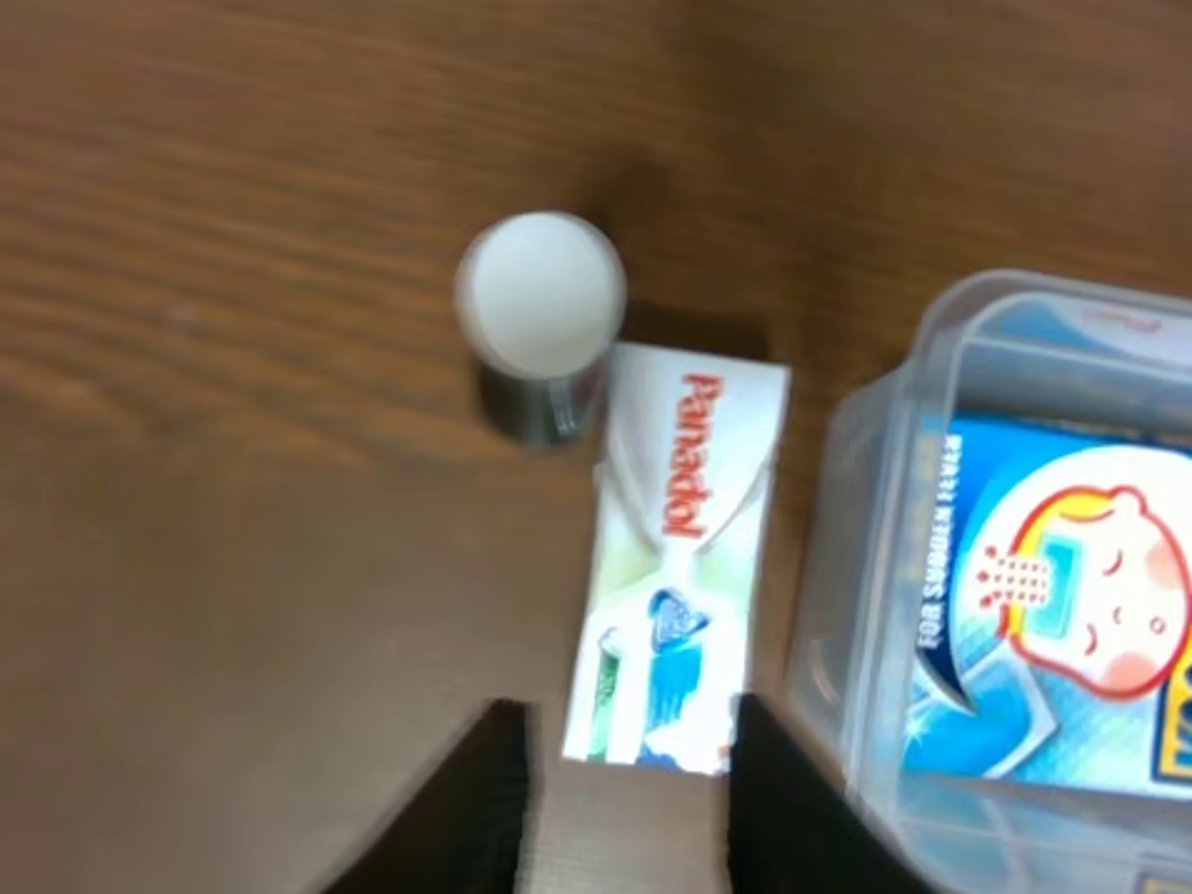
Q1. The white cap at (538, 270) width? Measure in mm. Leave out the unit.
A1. 32

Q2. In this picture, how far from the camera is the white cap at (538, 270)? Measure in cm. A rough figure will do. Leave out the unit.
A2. 16

